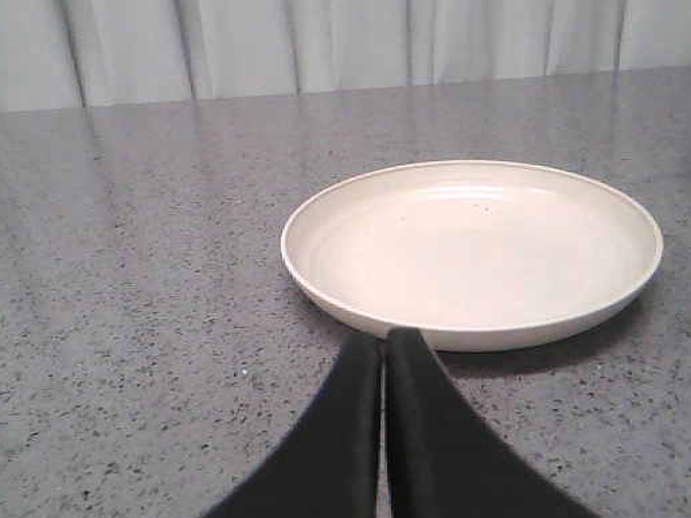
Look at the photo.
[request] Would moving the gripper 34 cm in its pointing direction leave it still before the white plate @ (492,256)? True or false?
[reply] false
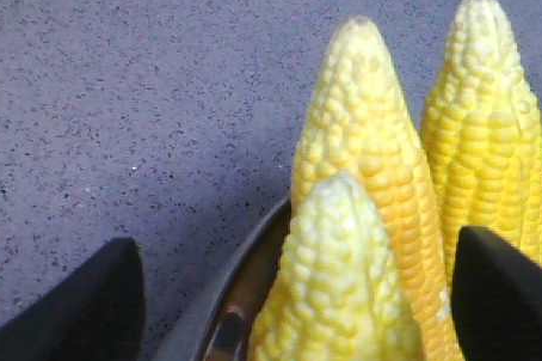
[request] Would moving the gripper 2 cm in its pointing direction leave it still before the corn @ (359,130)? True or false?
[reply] true
